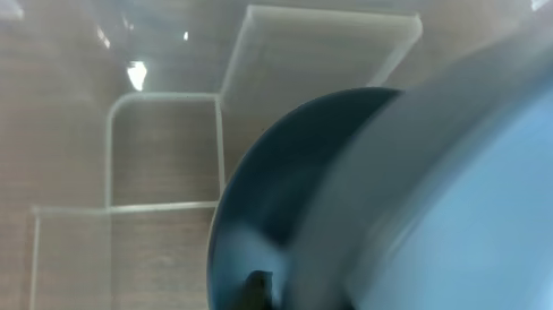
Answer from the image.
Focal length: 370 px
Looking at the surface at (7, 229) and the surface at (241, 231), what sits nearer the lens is the surface at (241, 231).
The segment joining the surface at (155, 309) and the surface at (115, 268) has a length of 3.4 centimetres.
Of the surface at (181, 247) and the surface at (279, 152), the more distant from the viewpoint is the surface at (181, 247).
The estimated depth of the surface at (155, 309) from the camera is 21.5 centimetres.
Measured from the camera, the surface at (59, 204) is 21.7 centimetres away.
